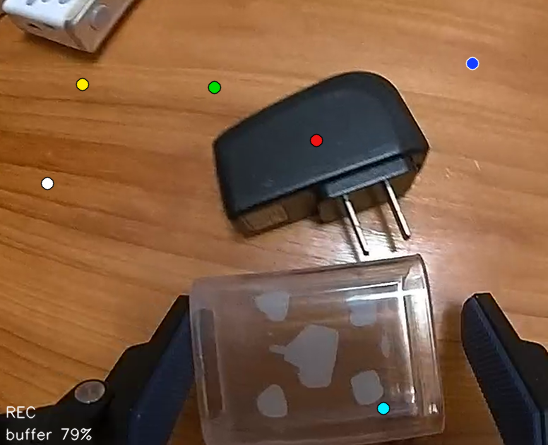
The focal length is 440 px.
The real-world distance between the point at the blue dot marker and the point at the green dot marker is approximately 3.7 inches.
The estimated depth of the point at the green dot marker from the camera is 5.8 inches.
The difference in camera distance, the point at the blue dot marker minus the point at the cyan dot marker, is 1.7 inches.
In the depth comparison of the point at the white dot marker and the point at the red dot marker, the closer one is the point at the red dot marker.
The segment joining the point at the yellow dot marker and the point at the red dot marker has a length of 4.1 inches.
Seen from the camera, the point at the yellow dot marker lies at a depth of 6.1 inches.
